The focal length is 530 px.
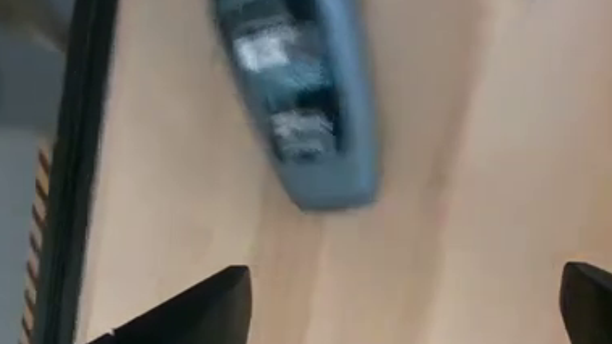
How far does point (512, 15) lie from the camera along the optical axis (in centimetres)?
17.2

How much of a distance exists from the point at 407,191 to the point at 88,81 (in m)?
0.13

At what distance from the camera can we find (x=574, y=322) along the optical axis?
96 mm

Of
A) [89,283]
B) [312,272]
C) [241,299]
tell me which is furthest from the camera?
[89,283]

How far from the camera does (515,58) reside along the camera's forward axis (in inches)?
6.76

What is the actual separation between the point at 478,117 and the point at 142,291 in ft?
0.47

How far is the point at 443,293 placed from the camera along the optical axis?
175 mm

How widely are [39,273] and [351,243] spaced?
0.13 m

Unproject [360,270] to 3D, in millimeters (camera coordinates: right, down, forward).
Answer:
(20, 35, 183)

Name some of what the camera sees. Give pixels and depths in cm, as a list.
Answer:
- grey bottle (291,62): 16.3 cm

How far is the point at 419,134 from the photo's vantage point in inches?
7.10

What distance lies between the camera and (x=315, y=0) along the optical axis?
0.518 ft

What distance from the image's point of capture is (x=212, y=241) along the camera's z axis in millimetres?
200

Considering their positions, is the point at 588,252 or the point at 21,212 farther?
the point at 21,212

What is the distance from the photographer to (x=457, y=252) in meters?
0.17

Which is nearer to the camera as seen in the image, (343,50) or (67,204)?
(343,50)

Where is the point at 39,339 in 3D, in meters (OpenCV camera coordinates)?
(-0.109, 0.070, 0.226)

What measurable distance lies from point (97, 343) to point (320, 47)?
0.365ft
